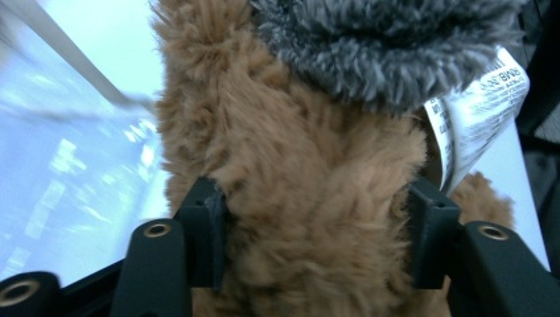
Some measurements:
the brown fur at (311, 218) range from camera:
8 cm
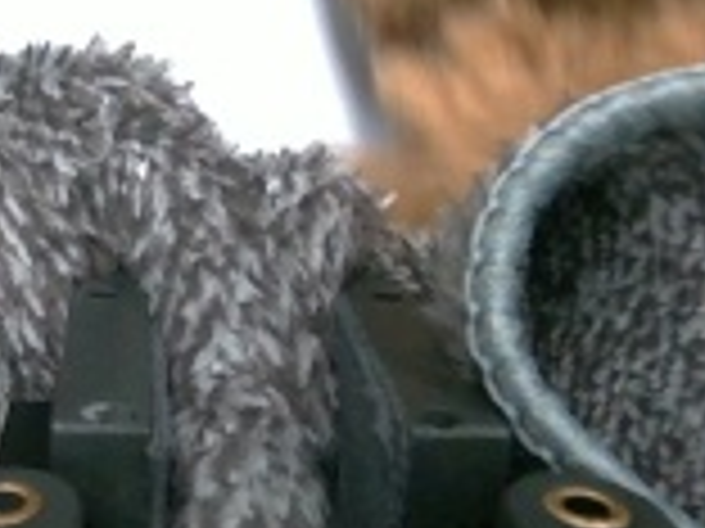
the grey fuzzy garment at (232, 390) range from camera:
8 cm
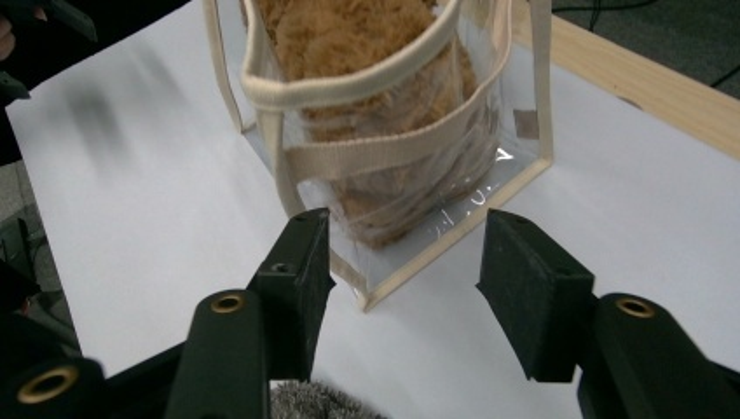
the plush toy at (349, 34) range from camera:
20 cm
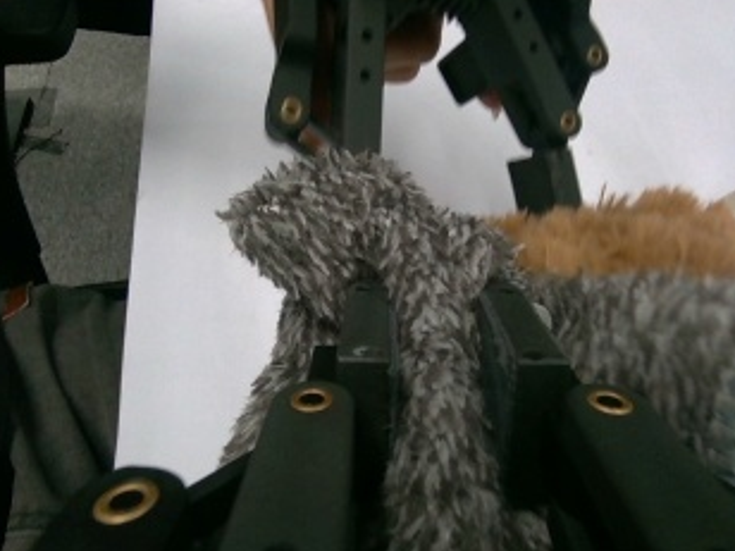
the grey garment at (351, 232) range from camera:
10 cm
